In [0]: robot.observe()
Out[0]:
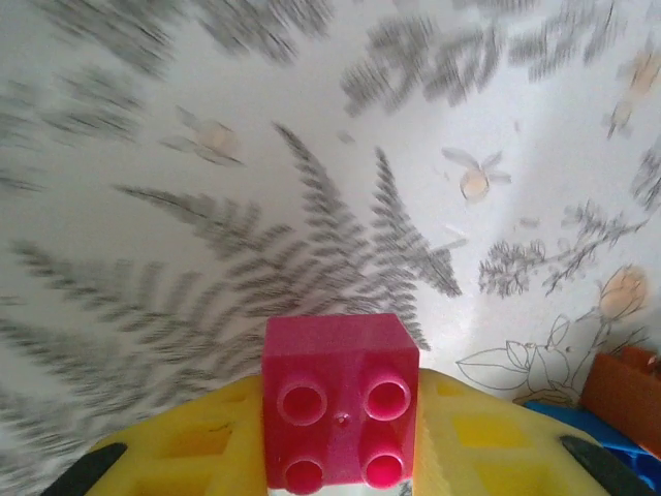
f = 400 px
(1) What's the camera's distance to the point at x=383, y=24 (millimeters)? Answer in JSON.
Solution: {"value_mm": 107}
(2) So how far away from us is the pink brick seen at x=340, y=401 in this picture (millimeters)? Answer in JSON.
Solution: {"value_mm": 81}
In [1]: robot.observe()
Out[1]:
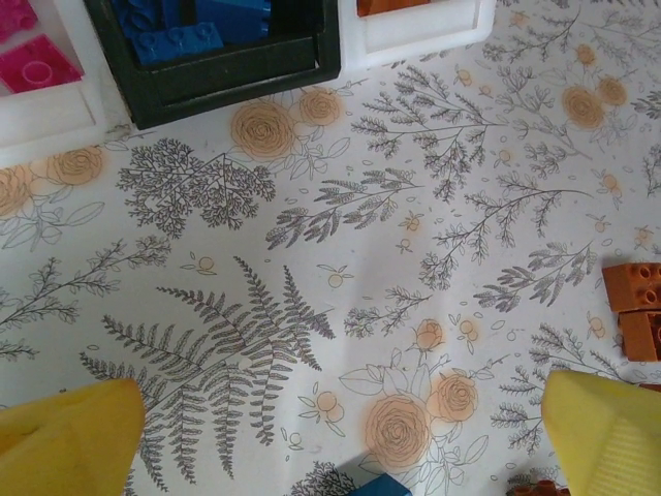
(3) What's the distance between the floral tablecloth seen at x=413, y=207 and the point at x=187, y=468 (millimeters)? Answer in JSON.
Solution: {"value_mm": 194}
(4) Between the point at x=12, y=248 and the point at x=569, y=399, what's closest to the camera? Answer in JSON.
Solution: {"value": "point at x=569, y=399"}
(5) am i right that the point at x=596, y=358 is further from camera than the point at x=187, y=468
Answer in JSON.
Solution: {"value": true}
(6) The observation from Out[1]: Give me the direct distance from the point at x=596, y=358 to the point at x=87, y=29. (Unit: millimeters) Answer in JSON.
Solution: {"value_mm": 341}
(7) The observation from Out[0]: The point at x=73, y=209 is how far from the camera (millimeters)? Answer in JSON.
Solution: {"value_mm": 102}
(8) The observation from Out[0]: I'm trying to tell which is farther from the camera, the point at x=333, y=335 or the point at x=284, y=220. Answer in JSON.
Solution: {"value": "point at x=284, y=220"}
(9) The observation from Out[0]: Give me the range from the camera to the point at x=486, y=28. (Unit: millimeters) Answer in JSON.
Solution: {"value_mm": 112}
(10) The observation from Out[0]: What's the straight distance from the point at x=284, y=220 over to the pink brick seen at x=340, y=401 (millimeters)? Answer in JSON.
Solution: {"value_mm": 51}
